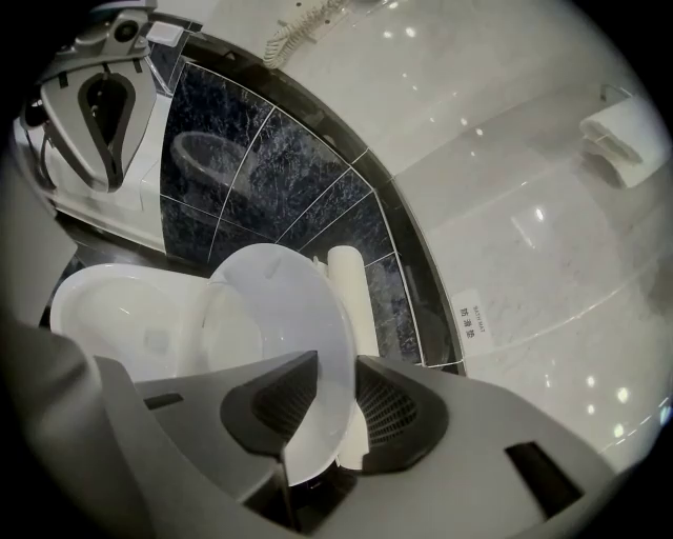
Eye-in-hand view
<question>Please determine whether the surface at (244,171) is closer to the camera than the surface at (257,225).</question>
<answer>yes</answer>
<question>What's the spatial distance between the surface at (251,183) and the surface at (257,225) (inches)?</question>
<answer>6.9 in</answer>
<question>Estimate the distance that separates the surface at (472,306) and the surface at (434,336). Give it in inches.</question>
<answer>3.1 in</answer>
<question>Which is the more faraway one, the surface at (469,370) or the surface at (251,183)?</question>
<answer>the surface at (251,183)</answer>
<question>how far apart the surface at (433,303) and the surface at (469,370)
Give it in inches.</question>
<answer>4.9 in</answer>
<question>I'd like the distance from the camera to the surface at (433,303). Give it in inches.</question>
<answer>10.0 in</answer>
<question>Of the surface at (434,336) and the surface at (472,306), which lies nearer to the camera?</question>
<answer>the surface at (472,306)</answer>
